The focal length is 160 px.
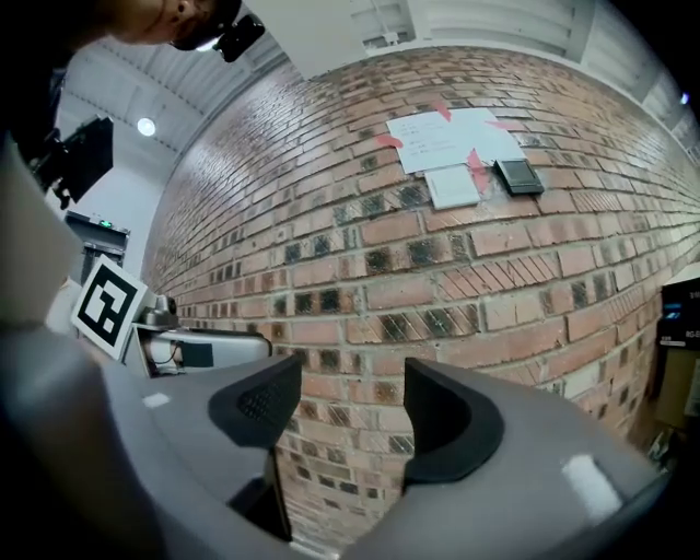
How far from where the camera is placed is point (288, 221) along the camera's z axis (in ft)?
1.317

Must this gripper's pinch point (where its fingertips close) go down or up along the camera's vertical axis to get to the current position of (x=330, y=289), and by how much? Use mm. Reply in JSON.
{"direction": "up", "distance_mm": 29}

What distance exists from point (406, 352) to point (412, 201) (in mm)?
275

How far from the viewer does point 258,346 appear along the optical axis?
130mm

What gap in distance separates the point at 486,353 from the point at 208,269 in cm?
86.3

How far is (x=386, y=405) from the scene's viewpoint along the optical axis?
0.251 m

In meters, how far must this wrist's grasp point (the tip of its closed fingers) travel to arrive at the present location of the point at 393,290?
0.193

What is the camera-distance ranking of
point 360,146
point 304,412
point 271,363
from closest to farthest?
point 271,363
point 304,412
point 360,146

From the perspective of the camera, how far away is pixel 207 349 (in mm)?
103

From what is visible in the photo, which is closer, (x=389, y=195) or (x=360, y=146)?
(x=389, y=195)

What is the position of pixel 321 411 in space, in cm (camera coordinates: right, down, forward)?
(-6.7, 28.4, 29.0)

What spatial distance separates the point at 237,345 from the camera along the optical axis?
0.392 feet

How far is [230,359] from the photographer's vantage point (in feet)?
0.370

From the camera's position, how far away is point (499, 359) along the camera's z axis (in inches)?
7.88

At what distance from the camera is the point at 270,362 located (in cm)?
7.2

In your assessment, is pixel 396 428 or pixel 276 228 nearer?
pixel 396 428

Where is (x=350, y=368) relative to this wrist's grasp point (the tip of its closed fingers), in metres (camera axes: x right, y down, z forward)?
(0.003, 0.116, 0.179)

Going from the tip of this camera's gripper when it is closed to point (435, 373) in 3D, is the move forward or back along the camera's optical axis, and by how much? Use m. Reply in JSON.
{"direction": "back", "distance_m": 0.035}

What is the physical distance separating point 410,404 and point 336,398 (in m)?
0.266

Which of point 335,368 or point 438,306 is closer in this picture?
point 438,306

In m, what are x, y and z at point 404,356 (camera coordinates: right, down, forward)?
(0.086, 0.133, 0.257)

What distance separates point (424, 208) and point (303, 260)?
274 mm

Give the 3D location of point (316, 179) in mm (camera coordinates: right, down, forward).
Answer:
(-94, -252, 389)

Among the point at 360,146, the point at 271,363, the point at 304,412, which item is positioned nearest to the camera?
the point at 271,363

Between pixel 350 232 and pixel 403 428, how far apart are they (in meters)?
0.390

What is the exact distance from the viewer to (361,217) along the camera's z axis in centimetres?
32.5

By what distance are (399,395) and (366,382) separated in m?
0.063
